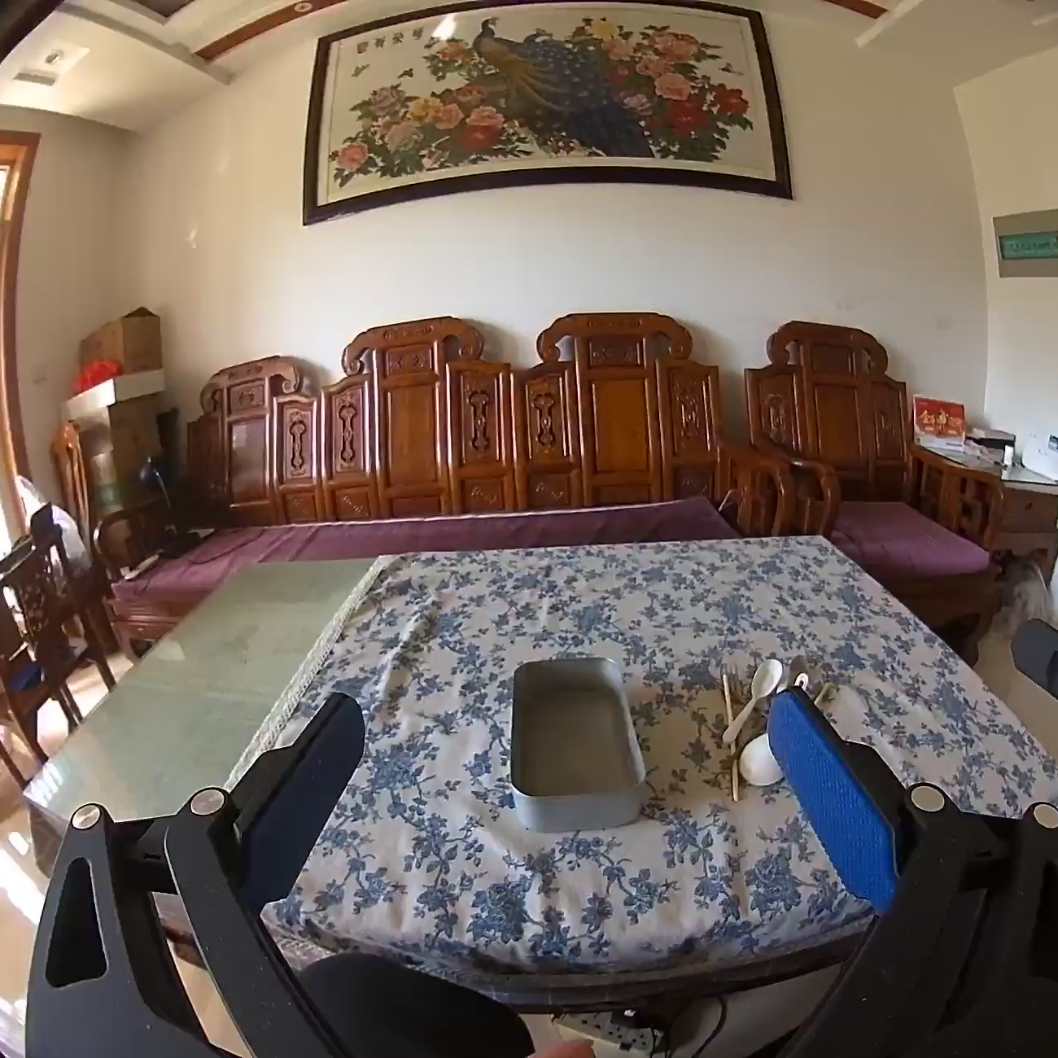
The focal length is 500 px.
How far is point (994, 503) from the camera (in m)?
1.136
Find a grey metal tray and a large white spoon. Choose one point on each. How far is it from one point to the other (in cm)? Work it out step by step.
Grey metal tray: at (578, 762), depth ≈ 49.7 cm
Large white spoon: at (768, 674), depth ≈ 59.4 cm
Gap across the image ≈ 25.6 cm
Depth gap = 59.4 - 49.7 = 9.7 cm
Straight-line distance = √(gap across the image² + depth gap²) = √(25.6² + 9.7²) = 27.4 cm
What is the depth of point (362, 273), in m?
1.509
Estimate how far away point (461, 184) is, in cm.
138.2
